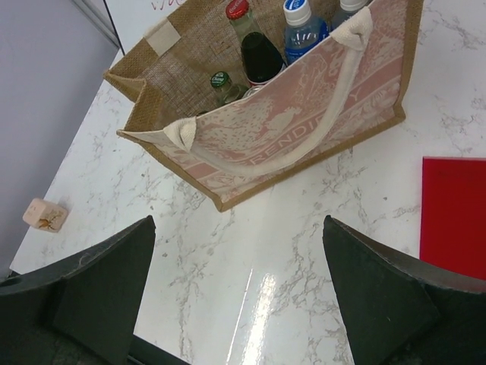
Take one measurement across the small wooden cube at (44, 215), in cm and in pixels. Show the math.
Physical size ≈ 6.2 cm
Opposite edges: (41, 229), (49, 201)
Size in the image = √((49 - 41)² + (229 - 201)²) = 29 px
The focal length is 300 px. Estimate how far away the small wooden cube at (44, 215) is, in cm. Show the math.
Distance = focal length × physical size / size in the image = 300 × 6.2 / 29 = 64.1 cm
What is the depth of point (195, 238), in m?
0.53
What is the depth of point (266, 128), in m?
0.33
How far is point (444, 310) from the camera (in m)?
0.06
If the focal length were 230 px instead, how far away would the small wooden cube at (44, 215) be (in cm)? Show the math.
Distance = focal length × physical size / size in the image = 230 × 6.2 / 29 = 49.2 cm
